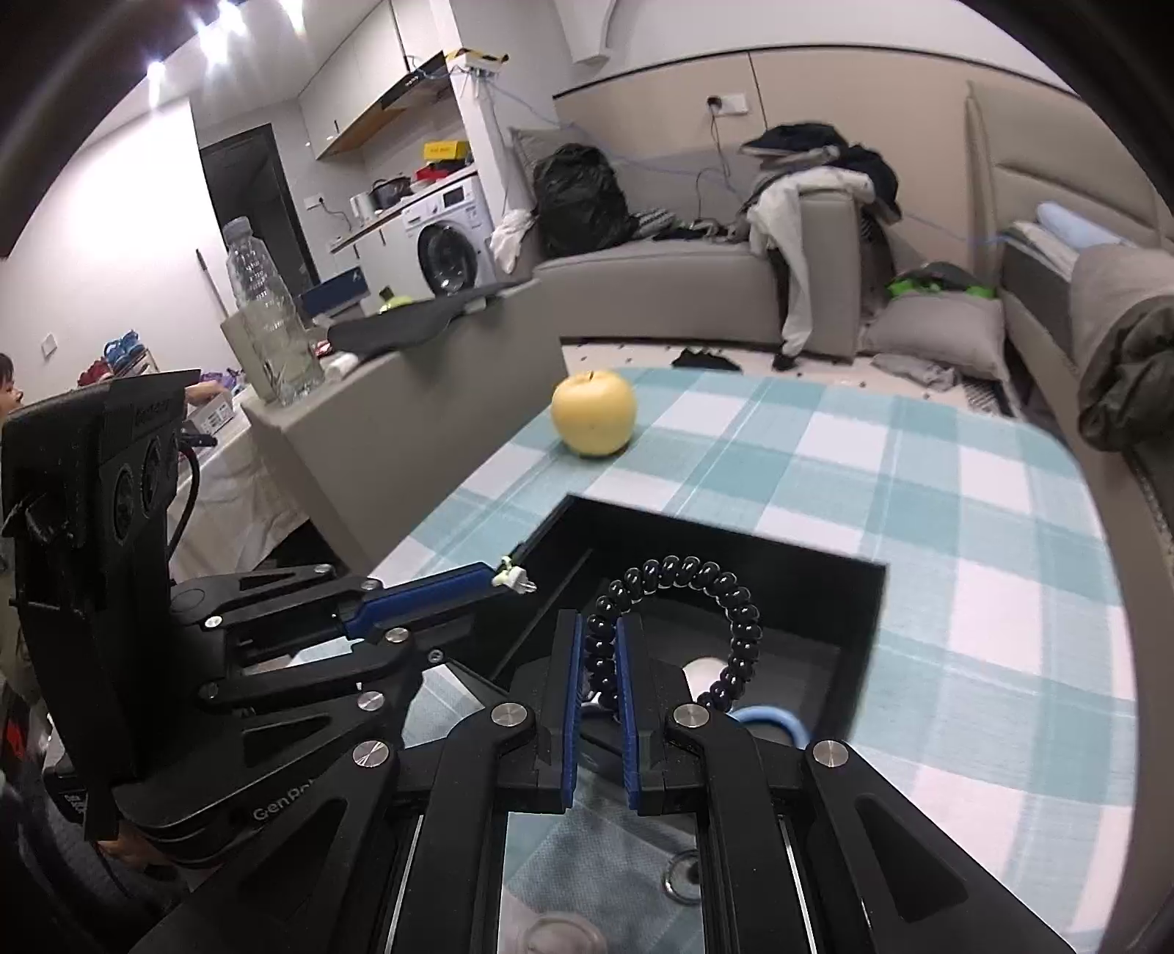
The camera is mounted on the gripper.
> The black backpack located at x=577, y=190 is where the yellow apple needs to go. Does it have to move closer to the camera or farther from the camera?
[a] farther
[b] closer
a
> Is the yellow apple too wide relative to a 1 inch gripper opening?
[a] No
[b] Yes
b
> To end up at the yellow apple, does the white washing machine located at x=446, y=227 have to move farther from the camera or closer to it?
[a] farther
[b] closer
b
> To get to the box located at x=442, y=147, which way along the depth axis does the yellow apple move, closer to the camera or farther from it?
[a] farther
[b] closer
a
